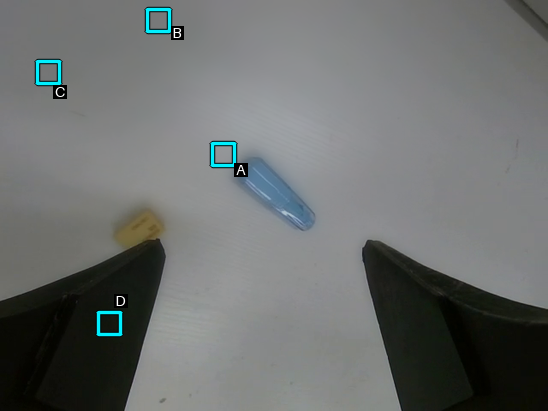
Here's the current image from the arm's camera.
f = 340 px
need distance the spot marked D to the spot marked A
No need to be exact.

roughly 19 centimeters

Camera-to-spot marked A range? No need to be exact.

roughly 28 centimeters

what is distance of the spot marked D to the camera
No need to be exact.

roughly 10 centimeters

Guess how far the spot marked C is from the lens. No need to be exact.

roughly 22 centimeters

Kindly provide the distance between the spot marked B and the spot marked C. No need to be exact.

roughly 8 centimeters

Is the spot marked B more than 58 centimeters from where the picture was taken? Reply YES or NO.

NO

